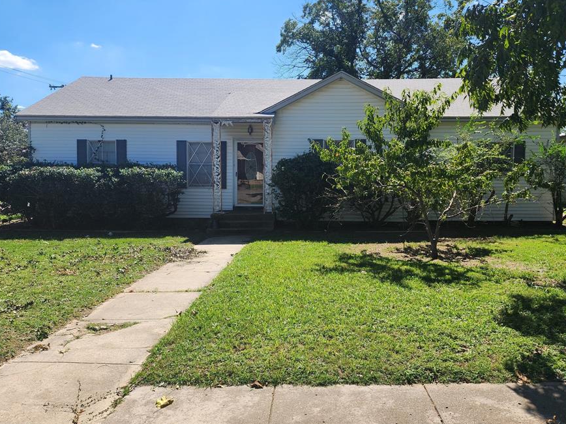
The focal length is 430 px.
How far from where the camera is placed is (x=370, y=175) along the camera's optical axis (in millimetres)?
8185

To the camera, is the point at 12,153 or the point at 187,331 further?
the point at 12,153

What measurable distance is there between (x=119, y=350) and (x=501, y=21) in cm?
590

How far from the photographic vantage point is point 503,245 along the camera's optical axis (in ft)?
32.8

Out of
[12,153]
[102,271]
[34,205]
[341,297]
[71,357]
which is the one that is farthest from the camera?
[12,153]

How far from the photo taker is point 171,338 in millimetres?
4562

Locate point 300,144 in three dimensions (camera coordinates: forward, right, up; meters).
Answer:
(13.81, 0.57, 2.14)

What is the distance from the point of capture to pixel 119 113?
14117mm

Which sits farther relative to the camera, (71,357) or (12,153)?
(12,153)

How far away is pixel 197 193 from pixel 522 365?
11808 mm

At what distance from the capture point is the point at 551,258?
27.7 feet

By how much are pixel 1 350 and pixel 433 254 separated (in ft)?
23.9

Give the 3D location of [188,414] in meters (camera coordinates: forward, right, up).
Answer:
(3.25, -0.70, -1.50)

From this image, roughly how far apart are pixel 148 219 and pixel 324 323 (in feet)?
33.2

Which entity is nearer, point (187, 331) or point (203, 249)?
point (187, 331)

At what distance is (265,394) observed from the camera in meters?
3.51

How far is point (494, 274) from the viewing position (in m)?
7.16

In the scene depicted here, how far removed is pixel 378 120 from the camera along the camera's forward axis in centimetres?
856

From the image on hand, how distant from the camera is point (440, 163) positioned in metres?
8.38

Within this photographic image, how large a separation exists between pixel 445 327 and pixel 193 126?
11.4 m

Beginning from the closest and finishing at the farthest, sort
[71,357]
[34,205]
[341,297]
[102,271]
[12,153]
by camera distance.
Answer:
[71,357], [341,297], [102,271], [34,205], [12,153]

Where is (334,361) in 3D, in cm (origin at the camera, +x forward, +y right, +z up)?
(396, 47, -135)

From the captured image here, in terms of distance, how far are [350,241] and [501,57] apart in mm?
6078
